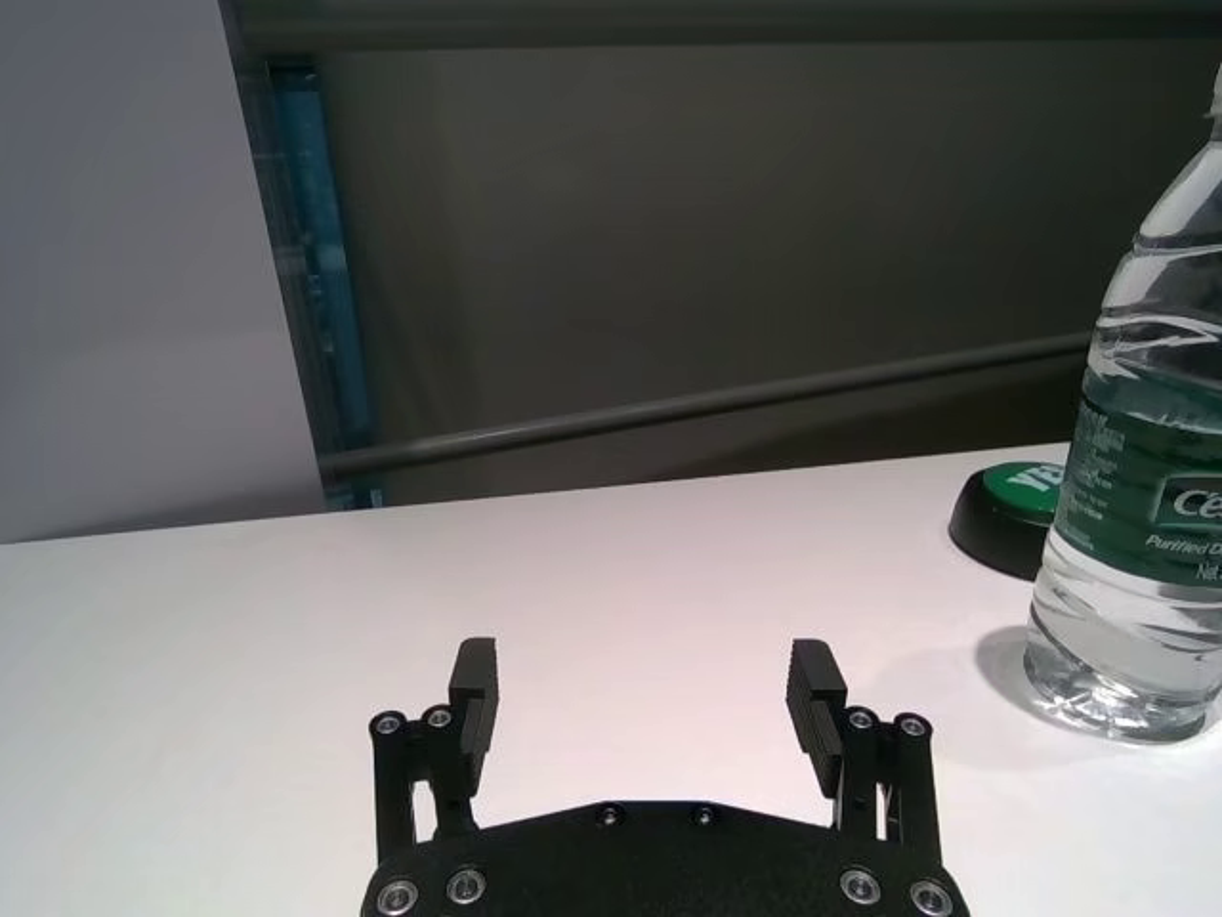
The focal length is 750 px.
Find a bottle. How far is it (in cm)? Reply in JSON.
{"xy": [1121, 660], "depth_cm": 25.2}
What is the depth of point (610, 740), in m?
0.291
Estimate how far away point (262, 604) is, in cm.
39.2
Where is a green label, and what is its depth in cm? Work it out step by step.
Location: (1138, 507)
Endpoints: (1131, 571), (1167, 429)
Apparent size = sqrt((1167 - 1131)**2 + (571 - 429)**2) = 146 px
True size ~ 4.9 cm
Distance = focal length * true size / apparent size = 750 * 4.9 / 146 = 25.2 cm
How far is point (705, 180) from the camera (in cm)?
87.5
